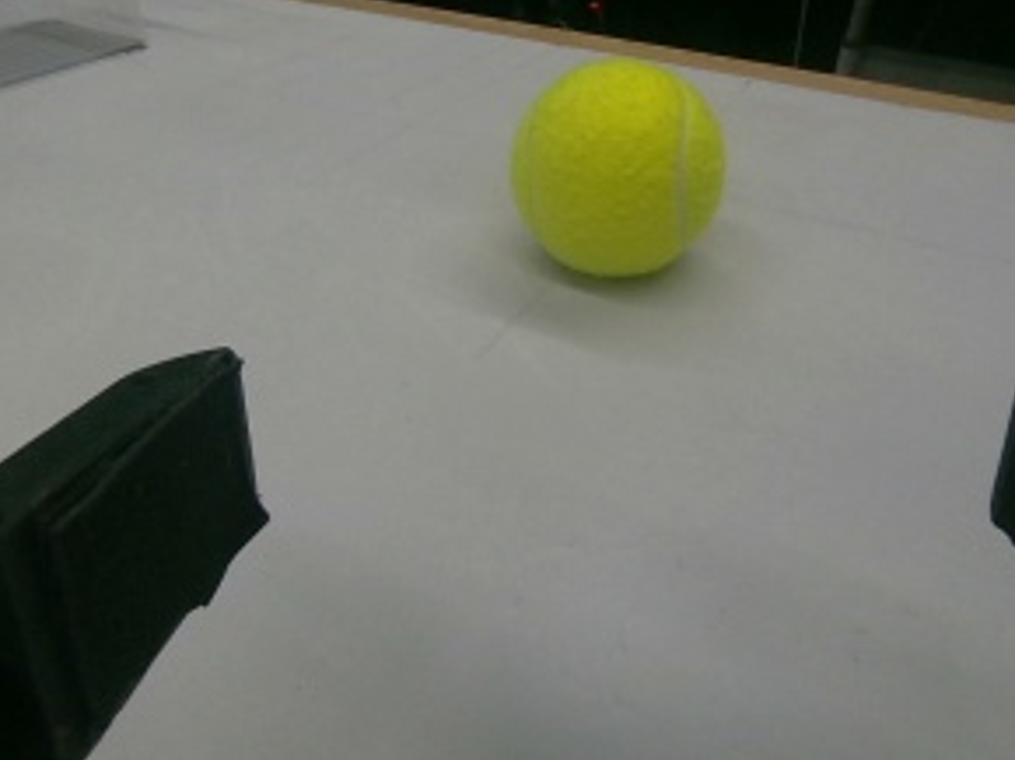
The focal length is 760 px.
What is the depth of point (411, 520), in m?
0.17
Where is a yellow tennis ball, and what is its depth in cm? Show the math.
Position in the image: (617, 145)
Opposite edges: (617, 61), (617, 274)
Apparent span = 274 - 61 = 213 px
Actual span ~ 6.2 cm
Depth = focal length * actual span / apparent span = 760 * 6.2 / 213 = 22.1 cm
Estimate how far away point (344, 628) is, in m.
0.15
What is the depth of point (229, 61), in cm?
41.9
